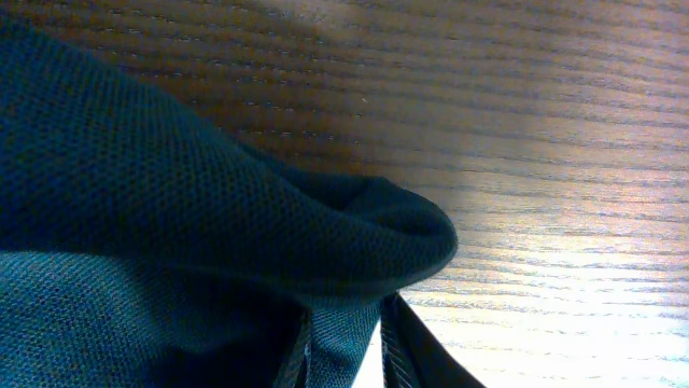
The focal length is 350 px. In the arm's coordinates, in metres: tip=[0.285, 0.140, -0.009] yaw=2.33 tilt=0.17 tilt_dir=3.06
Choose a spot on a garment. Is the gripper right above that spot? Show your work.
Garment: at (205, 262)
Spot straight below the gripper: (340, 320)
Gap right in the image ≈ -0.028 m
Gap up in the image ≈ 0.030 m
Image right, in the arm's axes = (cos(yaw), sin(yaw)) = (cos(2.33), sin(2.33)) = (-0.688, 0.725)
Image up, in the arm's axes = (-sin(yaw), cos(yaw)) = (-0.725, -0.688)
Move = gap right × image right + gap up × image up = -0.028 × (-0.688, 0.725) + 0.030 × (-0.725, -0.688) = (-0.002, -0.041) m
New position = tip + move = (0.285, 0.140) + (-0.002, -0.041) = (0.283, 0.099) m
Length of the move = √((-0.002)² + (-0.041)²) = 0.041 m
Lined up (within 0.02 m)? 0.041 ≥ 0.02, so no
